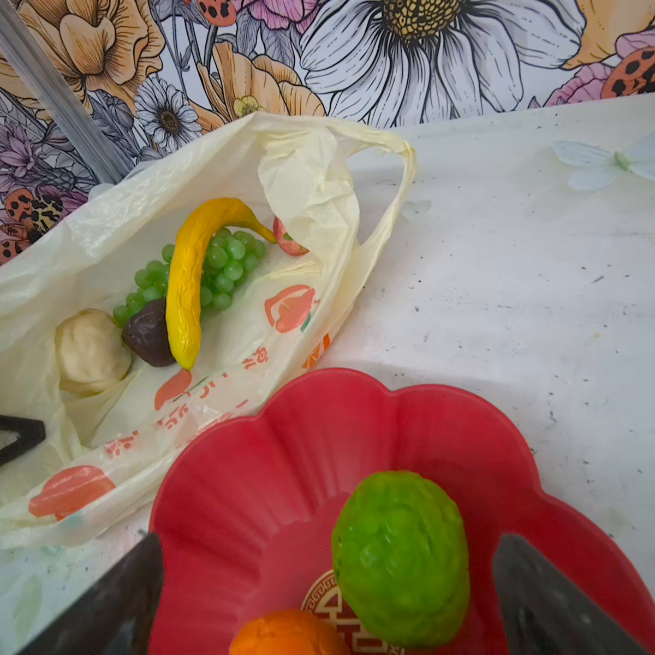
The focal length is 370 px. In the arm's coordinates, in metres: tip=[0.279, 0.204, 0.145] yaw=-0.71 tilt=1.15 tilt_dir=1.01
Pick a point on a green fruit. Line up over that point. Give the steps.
Green fruit: at (400, 561)
Spot straight below the gripper: (385, 594)
Offset right in the picture ≈ 0.010 m
Offset up in the picture ≈ 0.010 m
Picture right, in the arm's axes = (cos(yaw), sin(yaw)) = (cos(-0.71), sin(-0.71)) = (0.758, -0.652)
Picture up, in the arm's axes = (-sin(yaw), cos(yaw)) = (0.652, 0.758)
Move = offset right * picture right + offset up * picture up = 0.010 * (0.758, -0.652) + 0.010 * (0.652, 0.758) = (0.014, 0.001) m
Goal = tip + move = (0.279, 0.204) + (0.014, 0.001) = (0.293, 0.205) m
Length of the move = sqrt(0.014^2 + 0.001^2) = 0.014 m
Lined up before the move (within 0.02 m)? 0.014 < 0.02, so yes
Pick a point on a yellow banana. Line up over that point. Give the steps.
Yellow banana: at (188, 277)
Spot straight below the gripper: (385, 594)
Offset right in the picture ≈ -0.154 m
Offset up in the picture ≈ 0.229 m
Picture right, in the arm's axes = (cos(yaw), sin(yaw)) = (cos(-0.71), sin(-0.71)) = (0.758, -0.652)
Picture up, in the arm's axes = (-sin(yaw), cos(yaw)) = (0.652, 0.758)
Move = offset right * picture right + offset up * picture up = -0.154 * (0.758, -0.652) + 0.229 * (0.652, 0.758) = (0.033, 0.274) m
Goal = tip + move = (0.279, 0.204) + (0.033, 0.274) = (0.312, 0.478) m
Length of the move = sqrt(0.033^2 + 0.274^2) = 0.276 m
Lined up before the move (within 0.02 m)? 0.276 >= 0.02, so no
